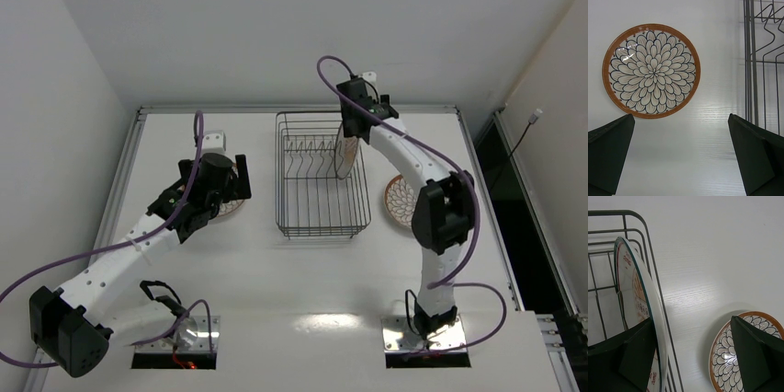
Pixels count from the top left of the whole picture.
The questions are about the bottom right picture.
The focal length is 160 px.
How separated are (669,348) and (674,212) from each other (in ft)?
0.924

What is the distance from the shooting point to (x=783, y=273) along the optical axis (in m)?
0.406

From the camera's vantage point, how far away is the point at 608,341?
89 millimetres

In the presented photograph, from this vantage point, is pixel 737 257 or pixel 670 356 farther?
pixel 737 257

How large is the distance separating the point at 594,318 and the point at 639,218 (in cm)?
20.0

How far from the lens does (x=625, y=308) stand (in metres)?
0.285

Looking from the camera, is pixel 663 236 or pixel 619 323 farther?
pixel 663 236

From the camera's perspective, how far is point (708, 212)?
0.361 m

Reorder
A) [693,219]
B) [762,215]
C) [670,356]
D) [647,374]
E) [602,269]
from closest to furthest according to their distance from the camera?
[647,374] < [602,269] < [670,356] < [693,219] < [762,215]

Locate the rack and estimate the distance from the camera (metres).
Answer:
[657, 279], 0.324 metres

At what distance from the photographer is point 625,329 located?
0.299 m

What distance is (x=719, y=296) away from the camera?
0.357m

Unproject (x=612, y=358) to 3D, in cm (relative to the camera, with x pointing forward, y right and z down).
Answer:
(6.8, -3.0, 2.7)

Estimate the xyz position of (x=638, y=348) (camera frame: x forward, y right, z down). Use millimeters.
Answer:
(96, -28, 33)

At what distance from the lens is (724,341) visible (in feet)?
1.145

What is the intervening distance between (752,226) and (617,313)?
36.5 cm

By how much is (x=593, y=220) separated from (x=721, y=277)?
0.273 meters

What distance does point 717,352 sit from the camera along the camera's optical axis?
1.118 ft
